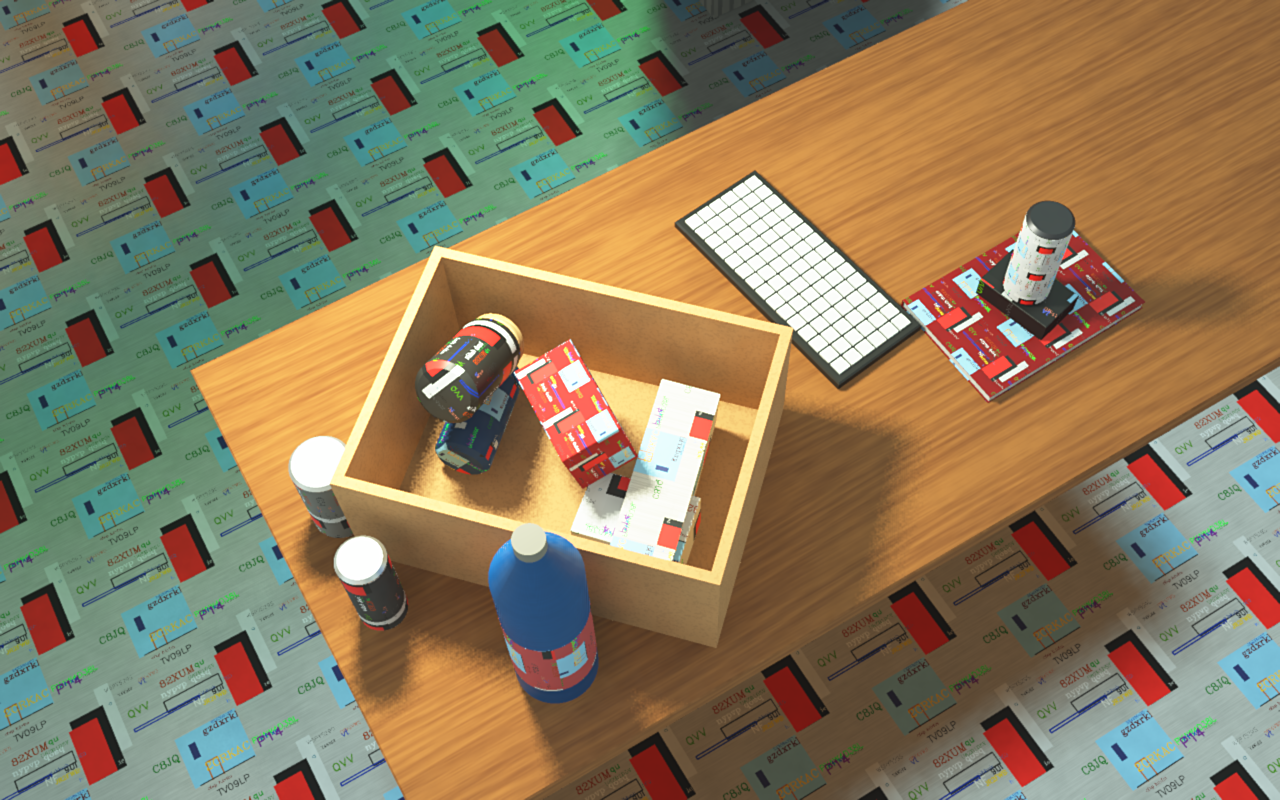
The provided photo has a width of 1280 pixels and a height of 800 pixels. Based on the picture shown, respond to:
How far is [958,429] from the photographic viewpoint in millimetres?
1614

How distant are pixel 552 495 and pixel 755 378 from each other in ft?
0.853

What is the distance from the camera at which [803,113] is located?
6.083 feet

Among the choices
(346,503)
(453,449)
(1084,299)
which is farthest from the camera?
(1084,299)

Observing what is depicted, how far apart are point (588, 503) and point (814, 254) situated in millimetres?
444

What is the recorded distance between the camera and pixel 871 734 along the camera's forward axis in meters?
2.180

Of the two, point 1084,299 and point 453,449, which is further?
point 1084,299

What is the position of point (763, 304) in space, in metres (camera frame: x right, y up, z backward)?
(0.147, 0.113, -1.689)

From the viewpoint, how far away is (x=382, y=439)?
1.499m

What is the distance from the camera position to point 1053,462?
1.590m

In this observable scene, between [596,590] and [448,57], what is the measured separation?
1.742 m

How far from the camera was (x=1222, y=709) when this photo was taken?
86.02 inches

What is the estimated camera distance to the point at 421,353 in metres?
1.557

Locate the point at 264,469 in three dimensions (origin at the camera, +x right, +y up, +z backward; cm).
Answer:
(-42.6, -7.9, -161.2)

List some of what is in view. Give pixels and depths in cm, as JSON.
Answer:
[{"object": "can", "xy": [1038, 252], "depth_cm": 155.5}, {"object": "keyboard", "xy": [797, 278], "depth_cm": 170.7}]

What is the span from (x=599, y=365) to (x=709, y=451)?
16.5cm

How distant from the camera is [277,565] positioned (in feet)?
7.704

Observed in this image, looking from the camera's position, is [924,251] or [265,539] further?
[265,539]
